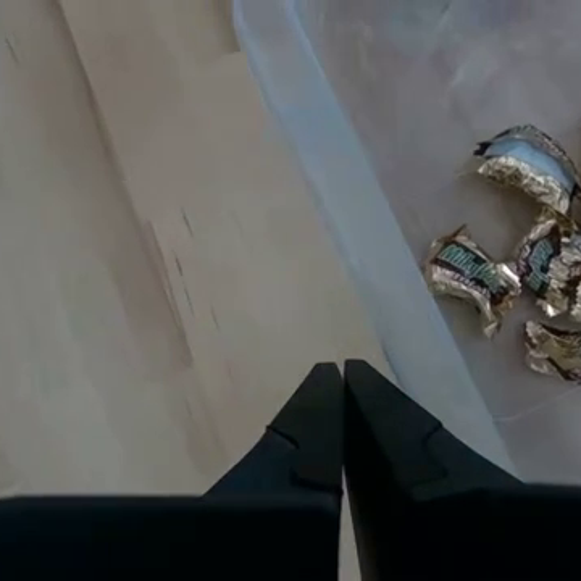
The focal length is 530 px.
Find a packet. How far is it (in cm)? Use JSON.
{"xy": [463, 275], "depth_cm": 23.9}
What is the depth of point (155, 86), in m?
0.260
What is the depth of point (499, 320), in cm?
23.7
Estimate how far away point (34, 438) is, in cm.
23.4
